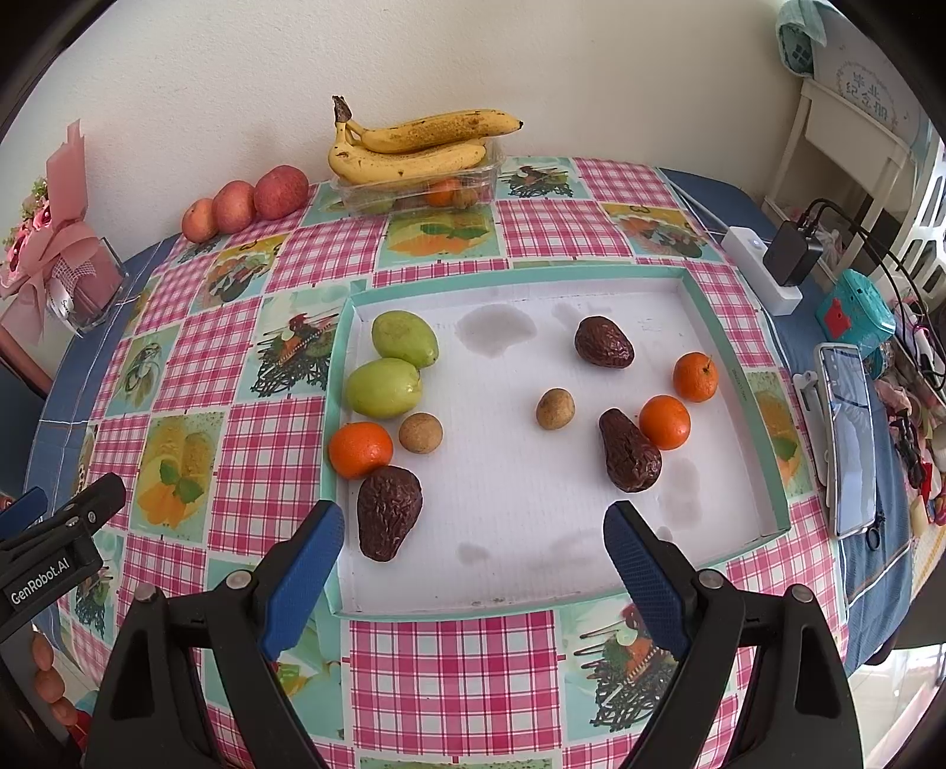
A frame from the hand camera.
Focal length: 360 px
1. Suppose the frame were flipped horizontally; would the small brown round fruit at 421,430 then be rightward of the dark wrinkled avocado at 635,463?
Yes
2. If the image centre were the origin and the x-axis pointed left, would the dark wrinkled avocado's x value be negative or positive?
Negative
